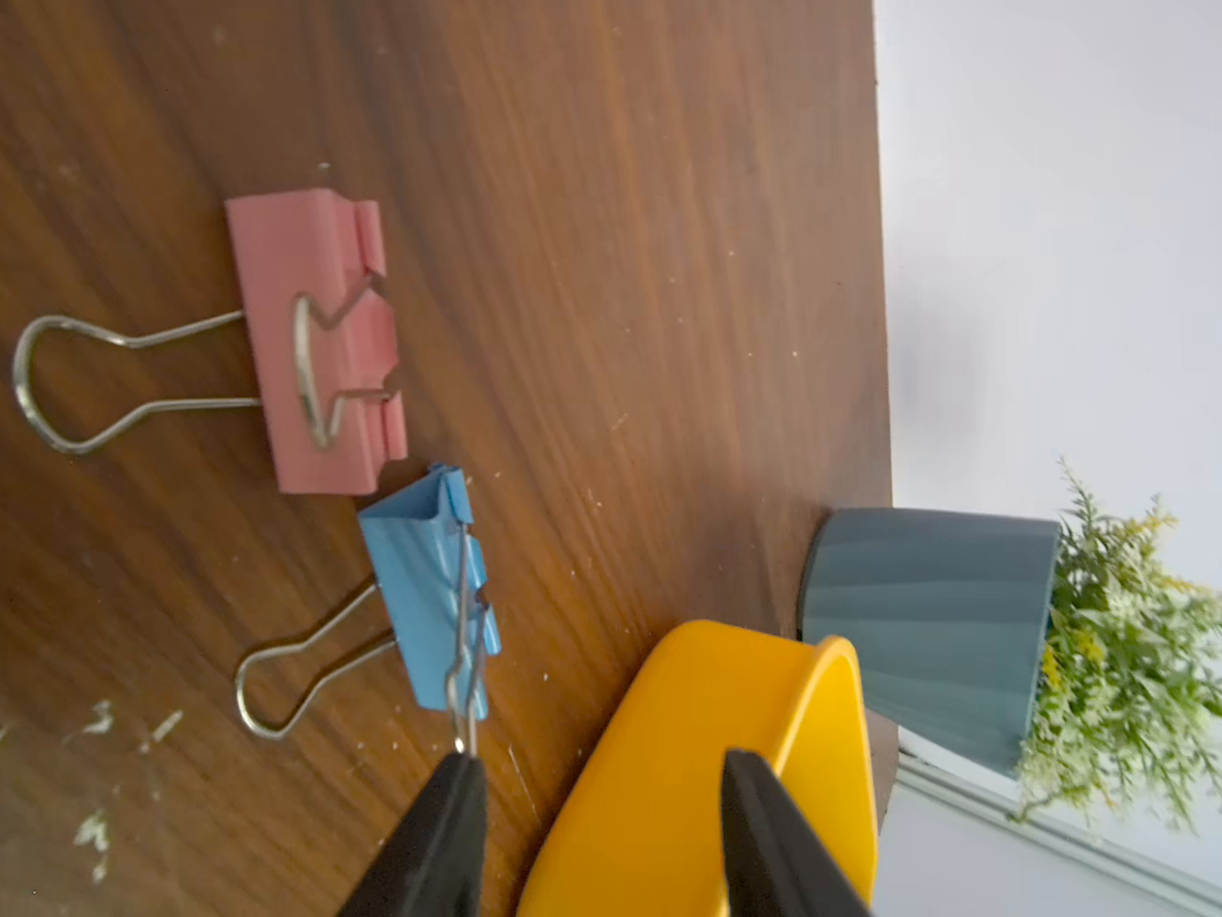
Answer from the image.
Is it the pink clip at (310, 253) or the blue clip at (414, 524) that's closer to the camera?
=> the pink clip
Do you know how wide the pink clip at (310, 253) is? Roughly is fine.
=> 0.03 m
